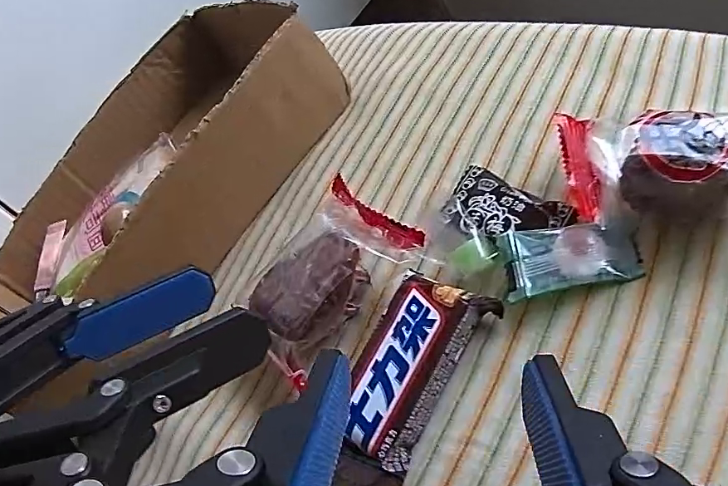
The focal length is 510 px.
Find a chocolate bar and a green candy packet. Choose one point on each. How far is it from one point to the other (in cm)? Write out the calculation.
Chocolate bar: pixel (411, 355), depth ≈ 15.7 cm
Green candy packet: pixel (544, 261), depth ≈ 16.6 cm
Gap in the image plane ≈ 5.2 cm
Depth gap = 16.6 − 15.7 = 0.9 cm
Total distance = √(gap in the image plane² + depth gap²) = √(5.2² + 0.9²) = 5.3 cm
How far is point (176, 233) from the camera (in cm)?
21.6
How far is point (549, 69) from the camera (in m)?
0.23
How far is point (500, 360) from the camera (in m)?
0.17
